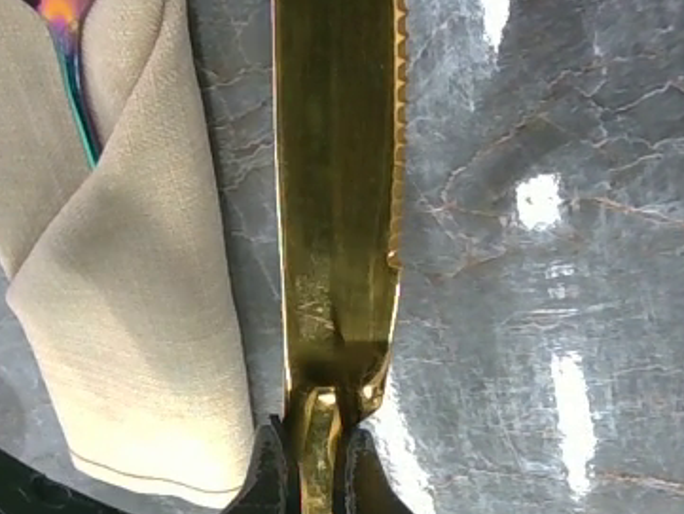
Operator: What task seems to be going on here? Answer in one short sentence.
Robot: The gripper seems to be picking up or placing a gold knife beside a folded napkin.
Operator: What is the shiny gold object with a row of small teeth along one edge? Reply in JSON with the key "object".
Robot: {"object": "knife"}
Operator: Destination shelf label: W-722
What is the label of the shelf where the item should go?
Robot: W-722
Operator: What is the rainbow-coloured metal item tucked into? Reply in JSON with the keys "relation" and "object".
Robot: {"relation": "in", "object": "folded beige cloth napkin"}
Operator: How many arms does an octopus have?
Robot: Eight arms
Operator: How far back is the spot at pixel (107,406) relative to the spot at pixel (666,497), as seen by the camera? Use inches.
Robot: 2.2 inches.
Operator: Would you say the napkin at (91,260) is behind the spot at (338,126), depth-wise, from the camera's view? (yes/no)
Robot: Yes.
